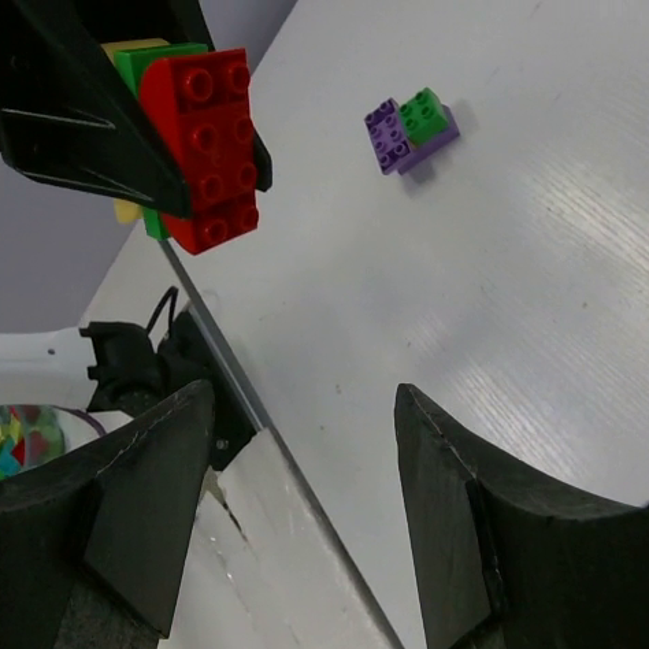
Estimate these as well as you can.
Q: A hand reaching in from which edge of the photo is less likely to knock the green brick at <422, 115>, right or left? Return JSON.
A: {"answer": "left"}
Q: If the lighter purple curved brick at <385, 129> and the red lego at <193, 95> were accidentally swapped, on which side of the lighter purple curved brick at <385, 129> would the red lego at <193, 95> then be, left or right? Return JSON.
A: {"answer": "right"}
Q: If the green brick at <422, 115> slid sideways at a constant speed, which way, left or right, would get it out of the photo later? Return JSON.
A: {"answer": "left"}
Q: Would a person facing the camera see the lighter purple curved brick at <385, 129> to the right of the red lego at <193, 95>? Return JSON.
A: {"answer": "no"}
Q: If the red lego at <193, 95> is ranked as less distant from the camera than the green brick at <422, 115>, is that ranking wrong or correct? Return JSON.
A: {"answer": "correct"}
